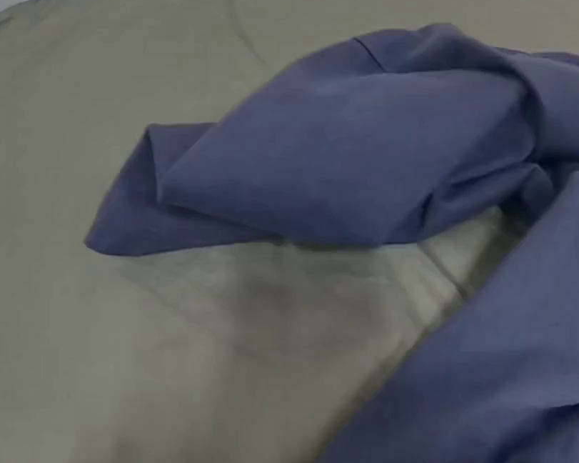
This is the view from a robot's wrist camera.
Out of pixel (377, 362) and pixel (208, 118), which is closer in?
Pixel (377, 362)
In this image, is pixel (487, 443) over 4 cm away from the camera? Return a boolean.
True
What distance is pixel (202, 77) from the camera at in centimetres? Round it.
About 24 cm
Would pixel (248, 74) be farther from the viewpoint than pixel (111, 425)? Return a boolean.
True
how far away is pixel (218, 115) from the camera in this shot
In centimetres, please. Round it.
About 20 cm
